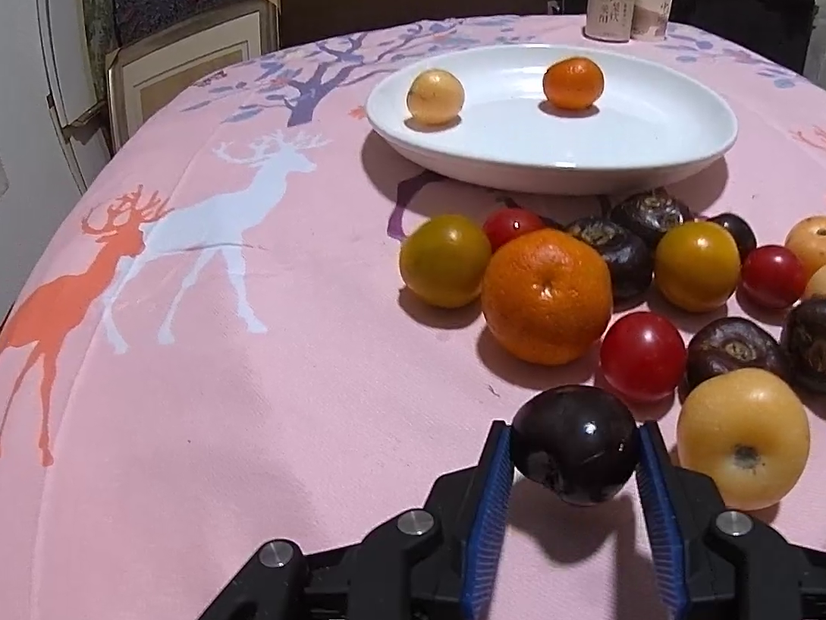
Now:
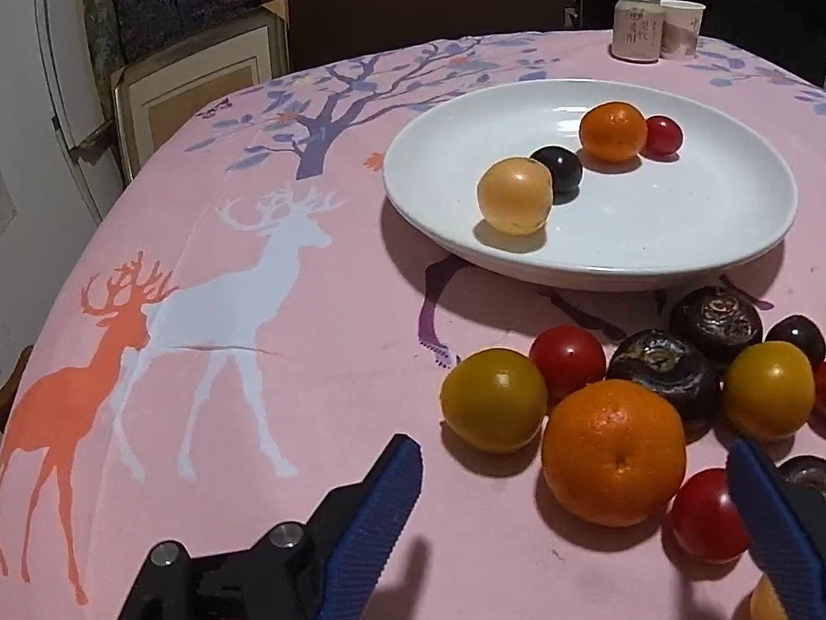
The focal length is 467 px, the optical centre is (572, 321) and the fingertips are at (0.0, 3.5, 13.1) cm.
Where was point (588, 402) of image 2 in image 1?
[522, 240]
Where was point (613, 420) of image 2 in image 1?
[542, 250]
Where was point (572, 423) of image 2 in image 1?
[506, 255]
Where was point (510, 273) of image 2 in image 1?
[469, 178]
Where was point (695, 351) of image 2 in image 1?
[629, 233]
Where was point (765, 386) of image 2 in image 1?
[689, 251]
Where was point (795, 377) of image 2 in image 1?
[719, 248]
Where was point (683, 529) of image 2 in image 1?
[611, 369]
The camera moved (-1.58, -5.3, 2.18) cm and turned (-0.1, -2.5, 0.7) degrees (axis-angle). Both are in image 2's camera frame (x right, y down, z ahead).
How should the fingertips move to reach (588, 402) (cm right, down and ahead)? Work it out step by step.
Same point in image 1: (522, 240)
Lens distortion: small
Corrected for the turn = (522, 240) rotated by (0.1, 2.5, -0.7) degrees = (542, 240)
Disparity in y = 240 − 402 = -162 px
Pixels from centre = 240 − 321 = -81 px
Depth = (focal length × move down − pixels from centre × move ahead) / disparity = (467 × (-5.3) − (-81) × 2.18) / (-162) = (-2475.1 − (-176.58)) / (-162) = -2298.52 / (-162) = 14.2 cm
Right of the camera = (x − centre x) × depth / focal length = (588 − 572) × 14.2 / 467 = 0.5 cm
Down from the camera = (y − centre y) × depth / focal length = (402 − 321) × 14.2 / 467 = 2.5 cm
Offset = (right, down, depth) − fingertips = (0.5, 2.5, 14.2) − (0.0, 3.5, 13.1) = (0.5, -1.0, 1.1) cm
Would the fingertips close on that exact spot? maybe
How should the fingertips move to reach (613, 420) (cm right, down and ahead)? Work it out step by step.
Same point in image 1: (542, 250)
Lens distortion: small
Corrected for the turn = (542, 250) rotated by (0.1, 2.5, -0.7) degrees = (562, 250)
Disparity in y = 250 − 420 = -170 px
Pixels from centre = 250 − 321 = -71 px
Depth = (focal length × move down − pixels from centre × move ahead) / disparity = (467 × (-5.3) − (-71) × 2.18) / (-170) = (-2475.1 − (-154.78)) / (-170) = -2320.32 / (-170) = 13.6 cm
Right of the camera = (x − centre x) × depth / focal length = (613 − 572) × 13.6 / 467 = 1.2 cm
Down from the camera = (y − centre y) × depth / focal length = (420 − 321) × 13.6 / 467 = 2.9 cm
Offset = (right, down, depth) − fingertips = (1.2, 2.9, 13.6) − (0.0, 3.5, 13.1) = (1.2, -0.6, 0.5) cm
Would the fingertips close on that exact spot? maybe
